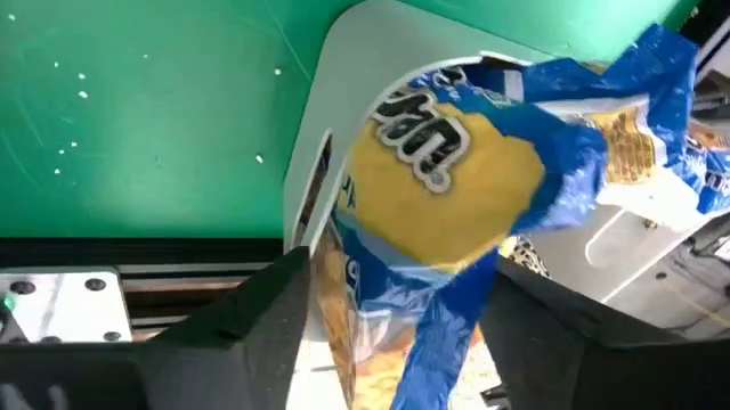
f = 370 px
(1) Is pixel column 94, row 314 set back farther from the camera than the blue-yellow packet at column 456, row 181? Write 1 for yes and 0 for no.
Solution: 1
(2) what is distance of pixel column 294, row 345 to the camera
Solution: 8.9 cm
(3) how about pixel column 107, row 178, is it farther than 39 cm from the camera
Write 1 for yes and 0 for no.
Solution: 0
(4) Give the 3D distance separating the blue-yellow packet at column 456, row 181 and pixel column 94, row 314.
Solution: 22.9 cm
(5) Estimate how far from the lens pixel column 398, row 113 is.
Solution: 9.7 cm
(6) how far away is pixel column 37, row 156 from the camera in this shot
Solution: 16.3 cm
